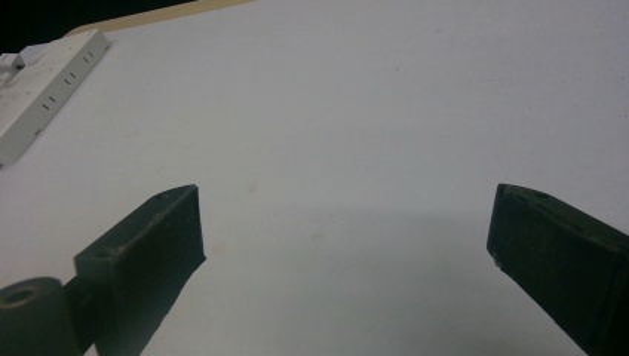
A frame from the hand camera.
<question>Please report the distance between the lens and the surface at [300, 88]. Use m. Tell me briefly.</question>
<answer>Relative to the camera, the surface at [300, 88] sits at a depth of 0.259 m.</answer>
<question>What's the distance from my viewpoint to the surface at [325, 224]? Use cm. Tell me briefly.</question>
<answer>The surface at [325, 224] sits 17.6 cm from the camera.</answer>
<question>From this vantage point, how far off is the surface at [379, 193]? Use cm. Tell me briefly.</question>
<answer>The camera sees the surface at [379, 193] at a depth of 17.8 cm.</answer>
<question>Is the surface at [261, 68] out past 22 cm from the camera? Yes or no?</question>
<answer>yes</answer>
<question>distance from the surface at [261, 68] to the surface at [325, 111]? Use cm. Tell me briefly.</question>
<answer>Going straight from the surface at [261, 68] to the surface at [325, 111] covers 9.9 cm.</answer>
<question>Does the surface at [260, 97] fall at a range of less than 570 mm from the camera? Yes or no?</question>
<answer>yes</answer>
